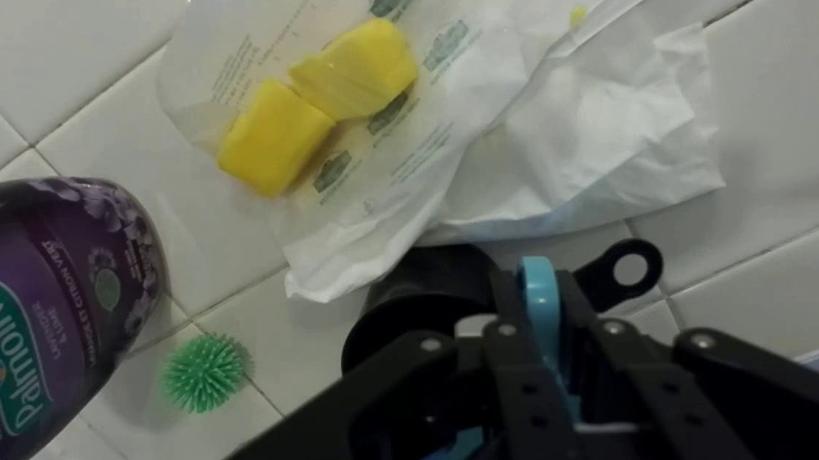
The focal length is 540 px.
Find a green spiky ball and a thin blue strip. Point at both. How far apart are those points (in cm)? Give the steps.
Green spiky ball: pixel (204, 372), depth ~ 27.7 cm
Thin blue strip: pixel (542, 297), depth ~ 15.2 cm
Difference across the image ~ 15.8 cm
Depth difference = 27.7 - 15.2 = 12.5 cm
Total distance = sqrt(difference across the image**2 + depth difference**2) = sqrt(15.8**2 + 12.5**2) = 20.1 cm
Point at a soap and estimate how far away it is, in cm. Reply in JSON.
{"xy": [29, 340], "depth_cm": 19.4}
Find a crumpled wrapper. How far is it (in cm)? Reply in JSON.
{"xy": [477, 105], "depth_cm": 21.4}
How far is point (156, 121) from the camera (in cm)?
25.1
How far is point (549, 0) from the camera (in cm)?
20.2
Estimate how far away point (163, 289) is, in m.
0.287
